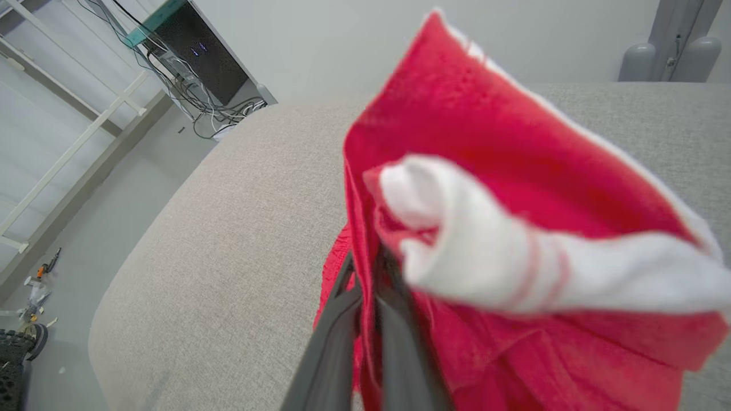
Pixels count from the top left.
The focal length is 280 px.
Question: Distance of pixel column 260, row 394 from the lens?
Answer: 20.2 centimeters

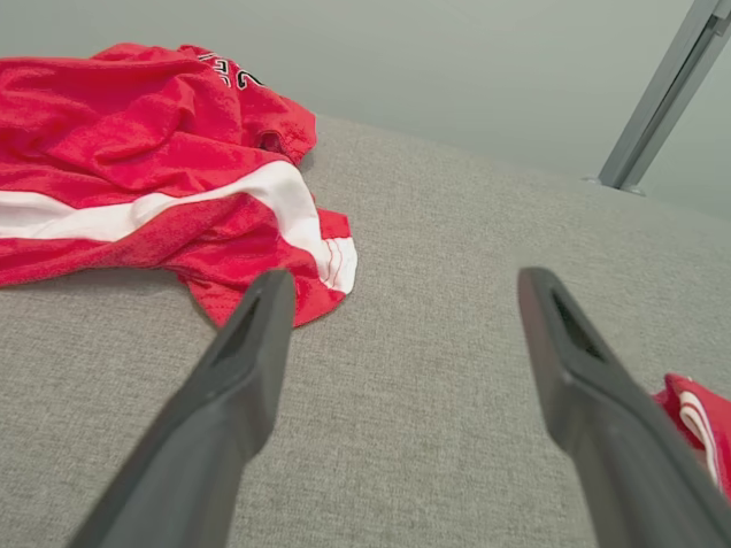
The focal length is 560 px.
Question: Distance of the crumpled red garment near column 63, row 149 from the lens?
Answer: 30.1 centimeters

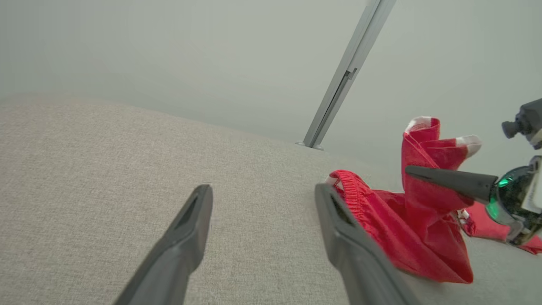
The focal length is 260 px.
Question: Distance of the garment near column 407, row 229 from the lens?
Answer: 28.6 centimeters

